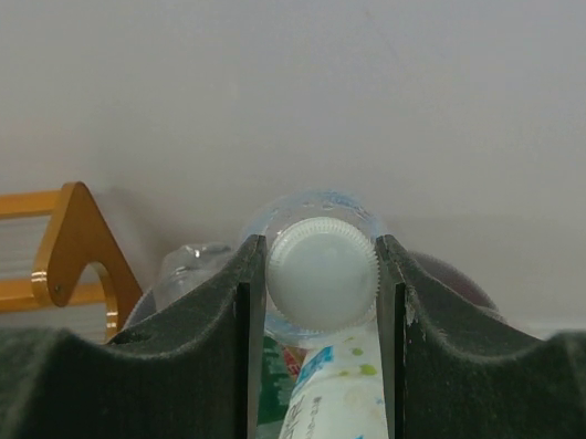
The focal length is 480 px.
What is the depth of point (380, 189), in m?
0.42
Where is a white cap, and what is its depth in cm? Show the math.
Pixel: (321, 259)
Opposite edges: (322, 217), (322, 331)
Apparent size = 331 - 217 = 114 px
Physical size: about 3.2 cm
Distance from the camera = focal length * physical size / apparent size = 480 * 3.2 / 114 = 13.5 cm
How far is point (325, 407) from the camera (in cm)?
19.9
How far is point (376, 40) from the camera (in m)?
0.31
